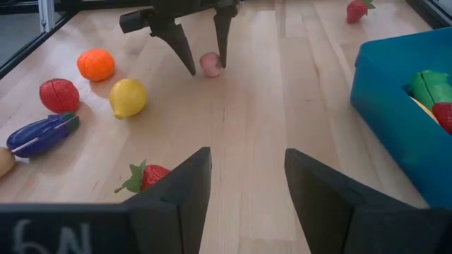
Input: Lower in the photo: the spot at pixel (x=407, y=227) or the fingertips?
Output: The spot at pixel (x=407, y=227)
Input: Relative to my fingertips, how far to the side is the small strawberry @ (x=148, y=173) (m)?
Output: Left: 0.08 m
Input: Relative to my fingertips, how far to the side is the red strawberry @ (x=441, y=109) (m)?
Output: Right: 0.19 m
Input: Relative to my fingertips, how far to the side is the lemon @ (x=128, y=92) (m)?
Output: Left: 0.13 m
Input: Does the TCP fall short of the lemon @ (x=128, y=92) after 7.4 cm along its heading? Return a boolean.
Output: True
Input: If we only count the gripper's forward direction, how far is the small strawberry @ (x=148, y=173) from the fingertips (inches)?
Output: 3 in
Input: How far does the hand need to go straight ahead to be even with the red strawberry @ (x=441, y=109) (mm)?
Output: 108 mm
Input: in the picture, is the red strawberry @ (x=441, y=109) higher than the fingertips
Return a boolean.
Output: True
